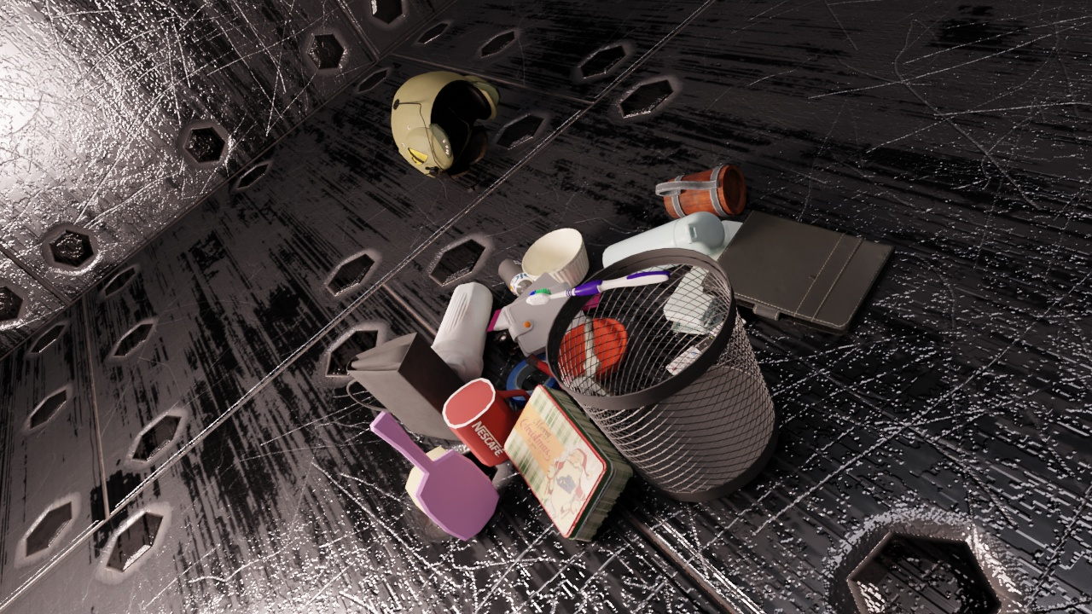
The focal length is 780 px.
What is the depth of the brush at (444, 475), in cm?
102.1
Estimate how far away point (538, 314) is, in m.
1.216
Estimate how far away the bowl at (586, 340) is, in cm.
116.4
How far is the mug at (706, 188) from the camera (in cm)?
126.1
